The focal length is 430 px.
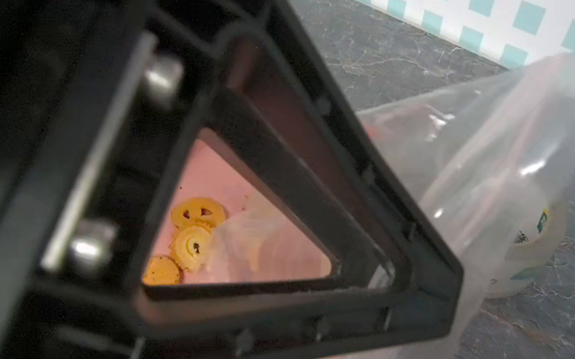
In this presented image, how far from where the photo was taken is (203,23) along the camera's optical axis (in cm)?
6.0

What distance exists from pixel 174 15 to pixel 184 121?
0.042 ft

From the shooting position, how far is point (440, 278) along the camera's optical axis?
0.285ft

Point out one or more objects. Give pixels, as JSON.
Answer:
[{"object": "clear resealable bag", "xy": [491, 168]}]

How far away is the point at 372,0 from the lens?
64.9 centimetres

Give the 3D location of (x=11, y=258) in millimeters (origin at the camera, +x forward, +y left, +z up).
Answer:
(45, 28, -8)

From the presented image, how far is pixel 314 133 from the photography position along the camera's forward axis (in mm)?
71

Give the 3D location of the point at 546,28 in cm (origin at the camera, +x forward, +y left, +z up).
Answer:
(48.8, -29.9, 15.9)

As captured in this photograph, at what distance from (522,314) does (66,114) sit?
0.332m

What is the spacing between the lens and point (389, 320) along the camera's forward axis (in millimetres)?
80

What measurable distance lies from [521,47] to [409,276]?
534 millimetres

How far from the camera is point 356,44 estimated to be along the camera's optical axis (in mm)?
546

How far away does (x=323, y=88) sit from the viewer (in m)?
0.070

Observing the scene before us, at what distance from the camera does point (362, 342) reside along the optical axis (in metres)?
0.075
